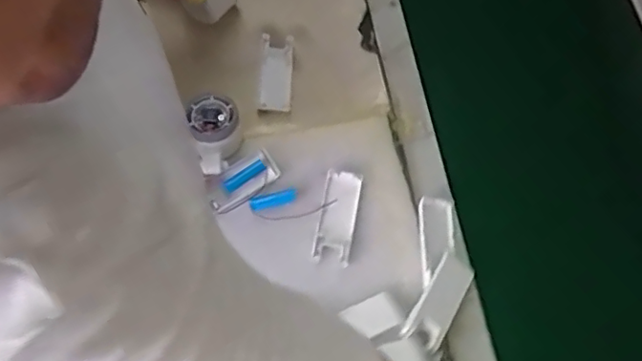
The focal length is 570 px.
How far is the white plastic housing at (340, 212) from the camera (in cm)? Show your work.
Edges: (336, 172), (319, 262)
Real size: about 9.8 cm
Apparent size = sqrt((336 - 319)^2 + (262 - 172)^2) = 92 px
Distance from the camera = focal length * real size / apparent size = 570 * 9.8 / 92 = 60.7 cm
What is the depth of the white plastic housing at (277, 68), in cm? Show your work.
Edges: (269, 34), (264, 111)
Real size: about 9.1 cm
Apparent size = sqrt((269 - 264)^2 + (111 - 34)^2) = 77 px
Distance from the camera = focal length * real size / apparent size = 570 * 9.1 / 77 = 67.4 cm
